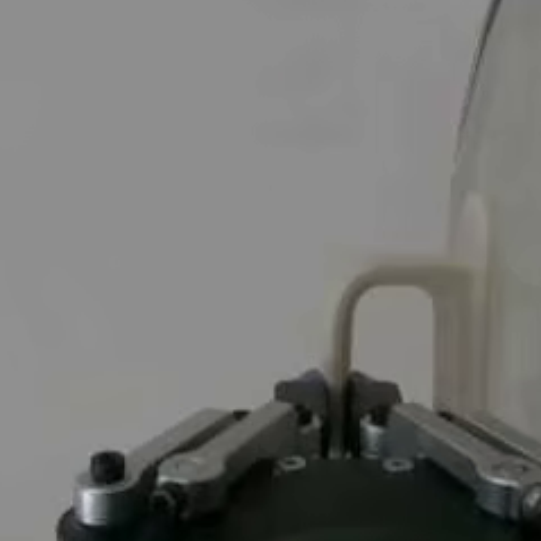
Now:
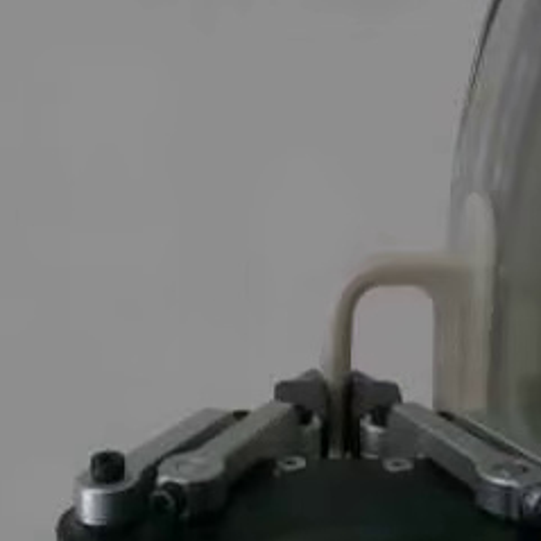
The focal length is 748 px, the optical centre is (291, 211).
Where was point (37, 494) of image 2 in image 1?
[101, 432]
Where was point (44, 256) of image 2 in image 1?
[109, 192]
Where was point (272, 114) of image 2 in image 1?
[336, 47]
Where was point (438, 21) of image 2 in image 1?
out of view
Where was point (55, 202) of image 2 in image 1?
[121, 137]
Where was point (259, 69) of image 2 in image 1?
[322, 2]
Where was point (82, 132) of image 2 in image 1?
[148, 67]
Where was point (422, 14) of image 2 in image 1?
out of view
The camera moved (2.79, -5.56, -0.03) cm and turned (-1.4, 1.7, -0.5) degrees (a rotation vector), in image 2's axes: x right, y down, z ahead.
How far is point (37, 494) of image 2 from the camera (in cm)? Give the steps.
Same point in image 1: (101, 432)
Lens distortion: small
With the camera's turn undone = (101, 432) rotated by (1.4, -1.7, 0.5) degrees = (77, 412)
Parallax in y = 412 − 494 = -82 px
Pixels from centre = 412 − 211 = 201 px
Depth = (focal length × move down − pixels from centre × move ahead) ÷ parallax = (748 × (-5.56) − 201 × (-0.03)) ÷ (-82) = (-4158.88 − (-6.03)) ÷ (-82) = -4152.85 ÷ (-82) = 50.6 cm
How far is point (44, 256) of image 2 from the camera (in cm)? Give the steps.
Same point in image 1: (109, 192)
Lens distortion: small
With the camera's turn undone = (109, 192) rotated by (1.4, -1.7, 0.5) degrees = (85, 172)
Parallax in y = 172 − 256 = -84 px
Pixels from centre = 172 − 211 = -39 px
Depth = (focal length × move down − pixels from centre × move ahead) ÷ parallax = (748 × (-5.56) − (-39) × (-0.03)) ÷ (-84) = (-4158.88 − 1.17) ÷ (-84) = -4160.05 ÷ (-84) = 49.5 cm
